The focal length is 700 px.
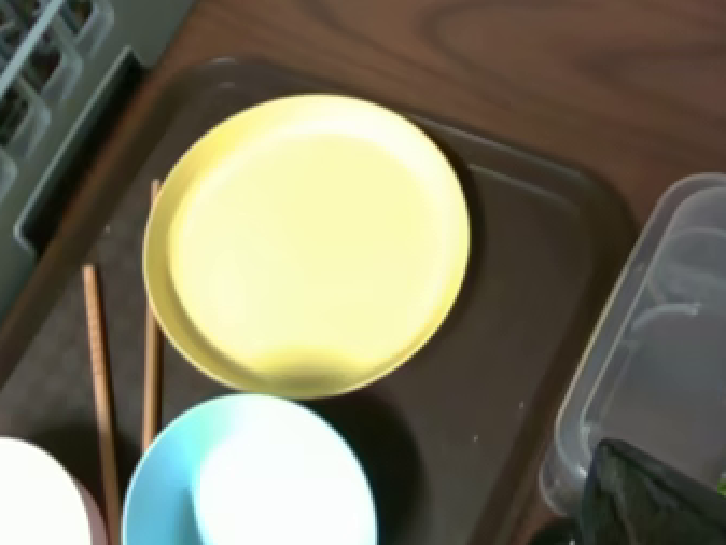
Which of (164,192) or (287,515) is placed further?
(164,192)

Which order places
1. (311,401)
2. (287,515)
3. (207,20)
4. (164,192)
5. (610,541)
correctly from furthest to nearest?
(207,20) > (164,192) > (311,401) > (287,515) > (610,541)

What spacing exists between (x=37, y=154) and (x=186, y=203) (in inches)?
3.84

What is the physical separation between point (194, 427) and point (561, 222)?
0.740 feet

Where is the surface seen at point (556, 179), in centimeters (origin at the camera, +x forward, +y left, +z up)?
(41.7, -10.6, 5.3)

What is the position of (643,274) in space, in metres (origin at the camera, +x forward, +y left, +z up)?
(0.288, -0.103, 0.000)

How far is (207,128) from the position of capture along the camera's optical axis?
45.3 centimetres

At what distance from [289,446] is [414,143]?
18.6cm

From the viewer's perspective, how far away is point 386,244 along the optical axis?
40.7cm

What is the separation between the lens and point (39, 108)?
0.39m

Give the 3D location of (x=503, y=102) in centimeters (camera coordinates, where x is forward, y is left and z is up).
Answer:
(44.1, -8.2, 10.3)

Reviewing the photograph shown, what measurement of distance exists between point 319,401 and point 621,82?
0.838 feet

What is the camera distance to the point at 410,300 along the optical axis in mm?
393

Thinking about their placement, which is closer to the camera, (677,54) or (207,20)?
(677,54)

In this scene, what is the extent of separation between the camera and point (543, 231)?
0.41 metres

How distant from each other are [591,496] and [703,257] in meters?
0.28

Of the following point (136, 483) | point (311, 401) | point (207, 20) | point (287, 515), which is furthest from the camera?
point (207, 20)

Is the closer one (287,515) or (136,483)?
(136,483)

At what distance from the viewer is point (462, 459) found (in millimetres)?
368

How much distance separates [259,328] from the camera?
398 millimetres

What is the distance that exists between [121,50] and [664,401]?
37.3 cm

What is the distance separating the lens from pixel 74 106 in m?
0.42

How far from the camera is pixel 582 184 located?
0.41 m
